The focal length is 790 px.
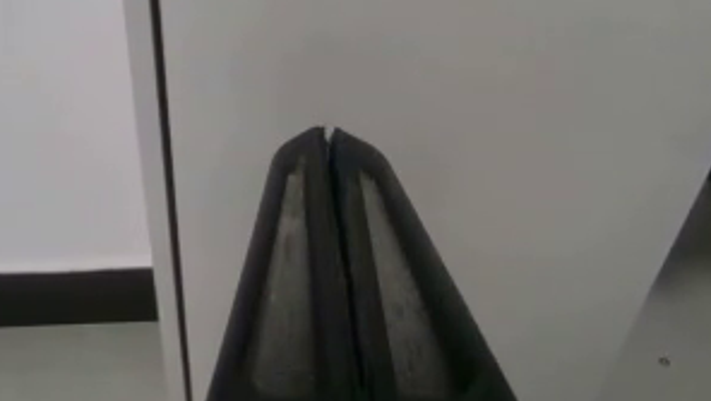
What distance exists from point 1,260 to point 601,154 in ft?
1.62

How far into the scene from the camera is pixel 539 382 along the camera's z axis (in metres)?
0.41

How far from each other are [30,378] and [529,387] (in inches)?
16.37

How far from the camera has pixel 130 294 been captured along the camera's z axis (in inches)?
25.71

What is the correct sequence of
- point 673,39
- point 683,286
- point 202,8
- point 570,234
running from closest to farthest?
point 202,8
point 673,39
point 570,234
point 683,286

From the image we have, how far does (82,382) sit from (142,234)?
0.13 metres

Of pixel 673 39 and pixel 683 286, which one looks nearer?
pixel 673 39

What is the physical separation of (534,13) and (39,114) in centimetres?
39.4

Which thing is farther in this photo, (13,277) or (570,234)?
(13,277)

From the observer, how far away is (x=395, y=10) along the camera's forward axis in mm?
242

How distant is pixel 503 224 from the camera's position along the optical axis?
320mm

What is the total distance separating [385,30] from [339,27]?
1.5 centimetres

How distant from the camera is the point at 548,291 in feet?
1.17

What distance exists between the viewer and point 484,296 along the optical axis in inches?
13.71

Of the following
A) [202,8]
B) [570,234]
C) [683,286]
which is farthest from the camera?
[683,286]

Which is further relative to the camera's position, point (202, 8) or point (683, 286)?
point (683, 286)

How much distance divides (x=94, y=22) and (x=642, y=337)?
17.01 inches

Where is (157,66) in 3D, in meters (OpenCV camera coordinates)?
(-0.061, -0.041, 0.232)

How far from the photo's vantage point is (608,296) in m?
0.37

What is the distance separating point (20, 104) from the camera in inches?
20.70

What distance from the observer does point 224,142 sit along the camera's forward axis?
259mm

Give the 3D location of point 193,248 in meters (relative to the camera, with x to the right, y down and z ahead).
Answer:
(-0.061, 0.018, 0.288)

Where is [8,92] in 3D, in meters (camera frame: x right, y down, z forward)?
(-0.241, -0.075, 0.518)
